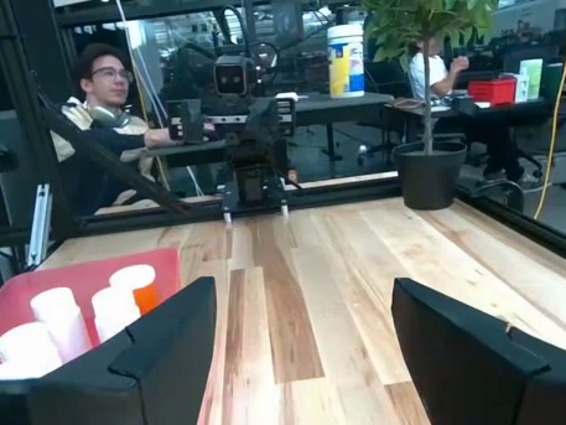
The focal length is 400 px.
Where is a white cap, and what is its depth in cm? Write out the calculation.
Position in the image: (134, 276)
Edges: (110, 282), (155, 273)
Size in the image = sqrt((155 - 110)^2 + (282 - 273)^2) = 46 px
Real size: about 4.6 cm
Distance from the camera = focal length * real size / size in the image = 400 * 4.6 / 46 = 40.0 cm
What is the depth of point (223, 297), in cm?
48.6
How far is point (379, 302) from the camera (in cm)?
43.9
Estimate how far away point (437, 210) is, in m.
0.683
